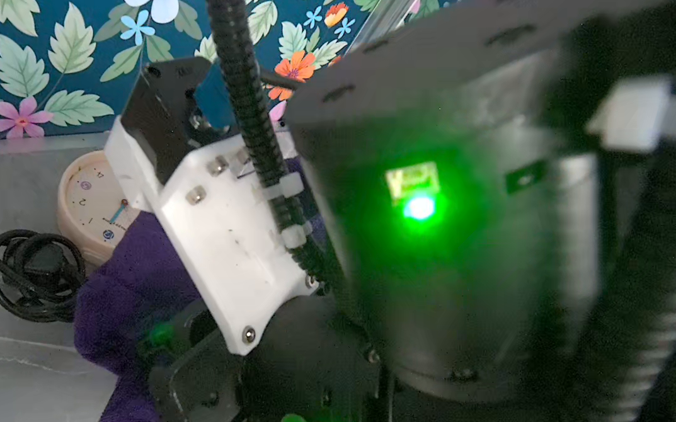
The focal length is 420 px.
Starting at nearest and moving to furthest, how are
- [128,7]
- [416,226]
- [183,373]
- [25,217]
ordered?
[416,226], [183,373], [25,217], [128,7]

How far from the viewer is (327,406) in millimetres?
119

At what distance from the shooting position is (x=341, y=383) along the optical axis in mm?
118

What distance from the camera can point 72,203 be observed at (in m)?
0.40

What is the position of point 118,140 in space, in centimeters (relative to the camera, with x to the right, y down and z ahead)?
(-7.5, -2.2, 14.1)

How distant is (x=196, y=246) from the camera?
13.0 cm

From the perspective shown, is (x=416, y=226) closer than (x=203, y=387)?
Yes

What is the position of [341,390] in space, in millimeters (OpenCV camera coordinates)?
(1, 49, 117)

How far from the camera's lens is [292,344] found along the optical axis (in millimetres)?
132

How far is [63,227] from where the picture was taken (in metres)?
0.39

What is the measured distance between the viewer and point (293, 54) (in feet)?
2.13

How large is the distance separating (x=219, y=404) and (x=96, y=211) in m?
0.35

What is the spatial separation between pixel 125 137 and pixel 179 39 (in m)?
0.42

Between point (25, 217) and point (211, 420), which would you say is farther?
point (25, 217)

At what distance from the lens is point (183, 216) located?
130mm

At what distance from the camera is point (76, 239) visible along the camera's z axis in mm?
387

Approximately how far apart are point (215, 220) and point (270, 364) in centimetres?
4.8

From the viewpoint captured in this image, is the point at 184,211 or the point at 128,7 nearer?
the point at 184,211

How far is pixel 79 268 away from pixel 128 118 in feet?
1.01

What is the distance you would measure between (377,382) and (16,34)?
45.9cm

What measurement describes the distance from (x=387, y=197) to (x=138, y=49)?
501mm

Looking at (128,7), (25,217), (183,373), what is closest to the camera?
(183,373)

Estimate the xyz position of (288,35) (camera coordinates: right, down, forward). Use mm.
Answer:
(-73, -223, 613)
